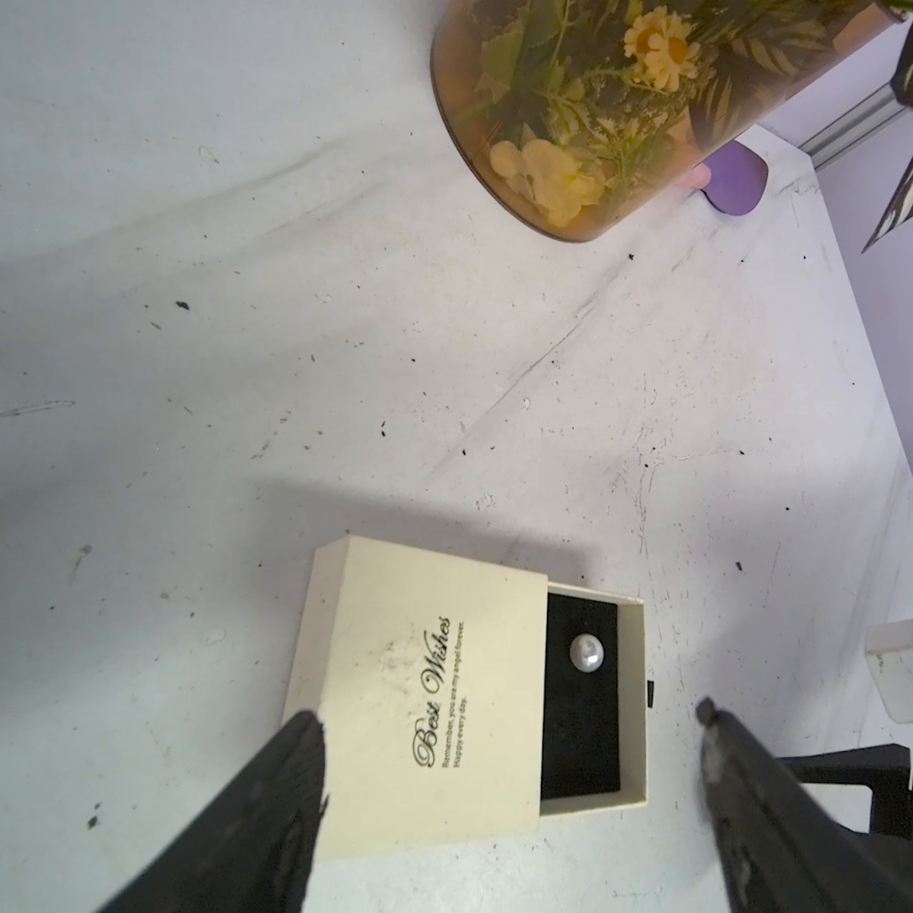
### Checking: how far is the cream jewelry box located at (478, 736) from my camera right now?
6.5 inches

### left/right distance from the fingertips to the cream jewelry box
left: 0.5 inches

